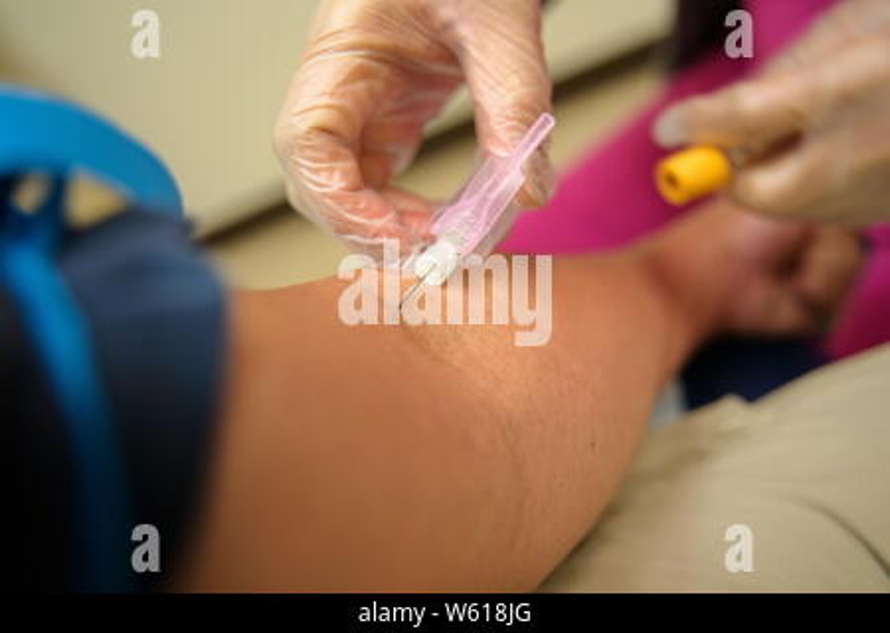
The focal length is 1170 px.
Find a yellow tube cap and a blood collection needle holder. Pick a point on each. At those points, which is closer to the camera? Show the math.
Yellow tube cap: pixel (693, 175), depth ≈ 33.7 cm
Blood collection needle holder: pixel (477, 212), depth ≈ 29.2 cm
Compare the depths: 29.2 < 33.7
Closer: blood collection needle holder
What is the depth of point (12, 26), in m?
0.350
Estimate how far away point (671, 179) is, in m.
0.339
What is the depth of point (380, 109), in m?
0.331
